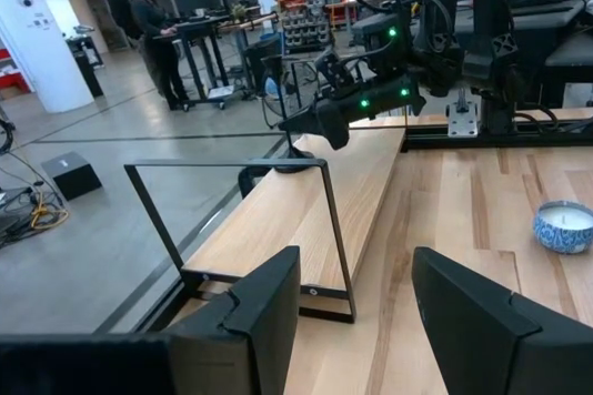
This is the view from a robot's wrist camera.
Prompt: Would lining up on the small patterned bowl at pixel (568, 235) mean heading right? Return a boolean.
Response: True

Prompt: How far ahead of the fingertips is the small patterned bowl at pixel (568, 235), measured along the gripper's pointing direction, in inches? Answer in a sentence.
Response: For the fingertips to be even with the small patterned bowl at pixel (568, 235), the arm must advance 9.6 in.

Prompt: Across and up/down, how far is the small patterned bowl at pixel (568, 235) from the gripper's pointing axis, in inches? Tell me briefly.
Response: It's 9.6 in to the right and 4.3 in down.

